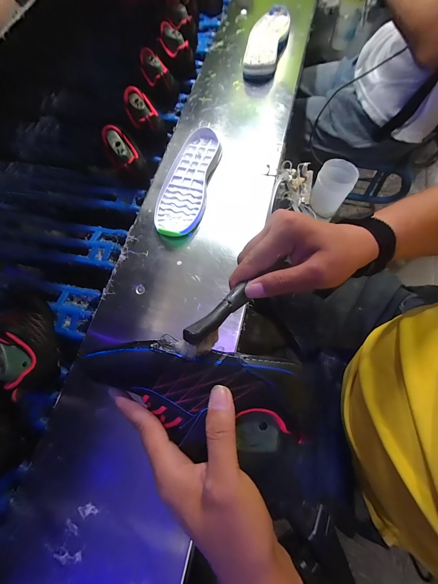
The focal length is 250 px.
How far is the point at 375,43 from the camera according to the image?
617 millimetres

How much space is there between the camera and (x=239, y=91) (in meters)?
0.560

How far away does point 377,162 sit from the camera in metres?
0.702

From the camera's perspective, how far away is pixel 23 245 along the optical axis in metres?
0.508

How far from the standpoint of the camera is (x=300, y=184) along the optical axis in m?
0.510

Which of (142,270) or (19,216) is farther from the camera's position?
(19,216)

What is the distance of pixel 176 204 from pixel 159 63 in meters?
0.357

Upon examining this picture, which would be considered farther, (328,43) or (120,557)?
(328,43)

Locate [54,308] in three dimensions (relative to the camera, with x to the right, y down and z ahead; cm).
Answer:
(-30.4, 3.0, 45.5)

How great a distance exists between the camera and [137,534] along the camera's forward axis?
11.60 inches

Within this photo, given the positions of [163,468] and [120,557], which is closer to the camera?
[163,468]

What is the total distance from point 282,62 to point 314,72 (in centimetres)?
22.9

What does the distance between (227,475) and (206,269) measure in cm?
29.6

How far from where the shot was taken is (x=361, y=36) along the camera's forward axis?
2.579 ft

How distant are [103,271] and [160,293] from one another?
6.02 inches

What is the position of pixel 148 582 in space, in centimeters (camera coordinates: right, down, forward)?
(-7.9, 32.6, 27.6)

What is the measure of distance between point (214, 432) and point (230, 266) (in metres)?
0.270

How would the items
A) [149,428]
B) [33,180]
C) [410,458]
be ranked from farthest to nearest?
[33,180] → [410,458] → [149,428]

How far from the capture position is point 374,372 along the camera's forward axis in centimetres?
31.0

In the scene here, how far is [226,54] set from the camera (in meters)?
0.614

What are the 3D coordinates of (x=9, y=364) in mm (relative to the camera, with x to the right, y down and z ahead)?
(-293, 101, 345)

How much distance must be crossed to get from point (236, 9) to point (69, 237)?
2.478 ft

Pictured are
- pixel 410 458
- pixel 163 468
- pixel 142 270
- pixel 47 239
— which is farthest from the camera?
pixel 47 239
